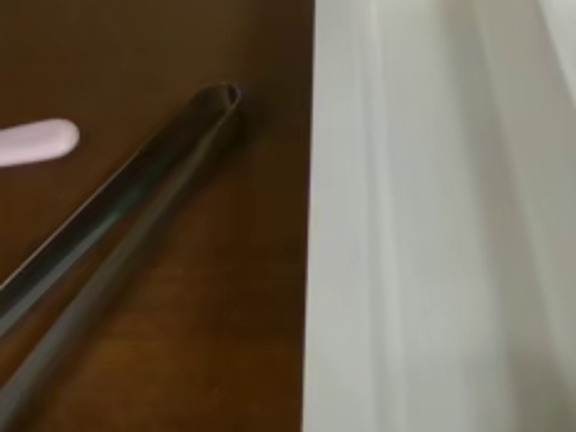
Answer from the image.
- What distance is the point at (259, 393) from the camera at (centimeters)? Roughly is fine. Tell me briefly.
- Estimated at 26 cm.
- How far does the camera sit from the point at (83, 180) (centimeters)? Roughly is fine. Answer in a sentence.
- Its depth is about 33 cm.
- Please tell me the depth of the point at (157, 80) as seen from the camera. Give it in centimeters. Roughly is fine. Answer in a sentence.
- That's 38 cm.
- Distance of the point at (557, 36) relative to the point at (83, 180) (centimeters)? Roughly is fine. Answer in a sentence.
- It's about 20 cm.
